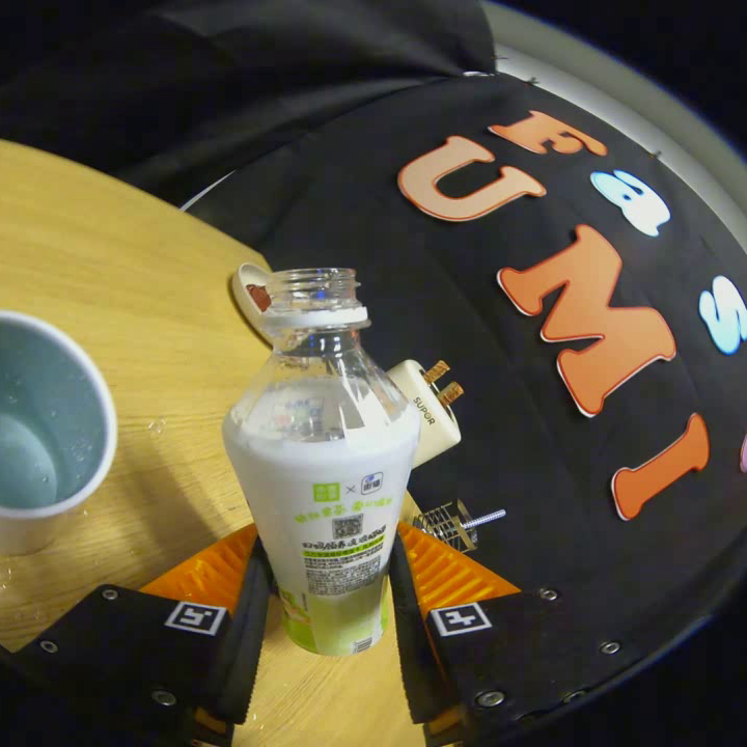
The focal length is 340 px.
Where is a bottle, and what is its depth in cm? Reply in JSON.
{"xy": [322, 423], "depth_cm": 8.0}
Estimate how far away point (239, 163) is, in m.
0.751
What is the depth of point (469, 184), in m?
0.590
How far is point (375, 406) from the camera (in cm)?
8.5
